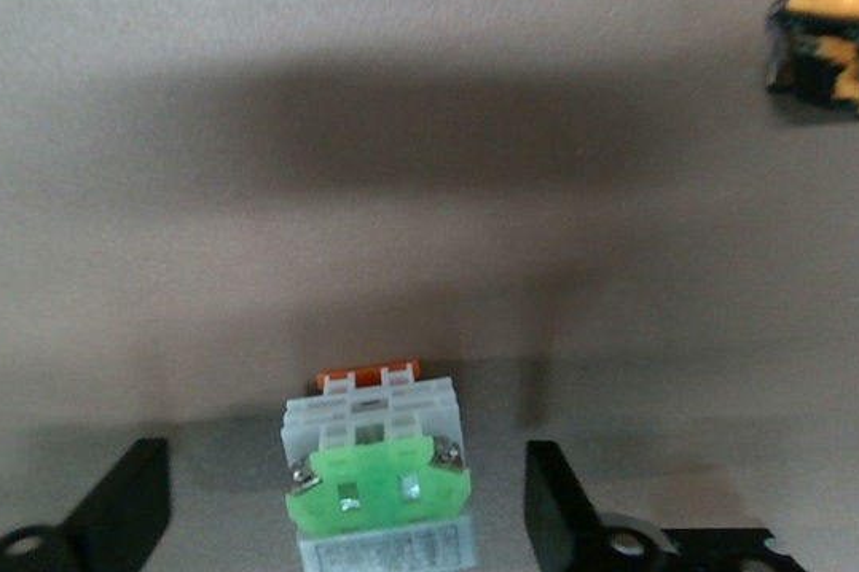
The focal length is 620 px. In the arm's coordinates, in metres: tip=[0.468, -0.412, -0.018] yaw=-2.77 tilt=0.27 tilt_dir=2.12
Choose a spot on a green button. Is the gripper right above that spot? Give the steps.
Green button: at (375, 502)
Spot straight below the gripper: (348, 455)
Error right in the picture ≈ 0.007 m
Error up in the picture ≈ 0.015 m (measured parallel to the ground, though from here the point appears below the landing spot)
Picture right, in the arm's axes = (cos(yaw), sin(yaw)) = (cos(-2.77), sin(-2.77)) = (-0.932, -0.363)
Picture up, in the arm's axes = (-sin(yaw), cos(yaw)) = (0.363, -0.932)
Move = error right · picture right + error up · picture up = 0.007 · (-0.932, -0.363) + 0.015 · (0.363, -0.932) = (-0.001, -0.017) m
Target = tip + move = (0.468, -0.412) + (-0.001, -0.017) = (0.467, -0.429) m
Distance to move = √((-0.001)² + (-0.017)²) = 0.017 m
Lined up (within 0.02 m)? 0.017 < 0.02, so yes
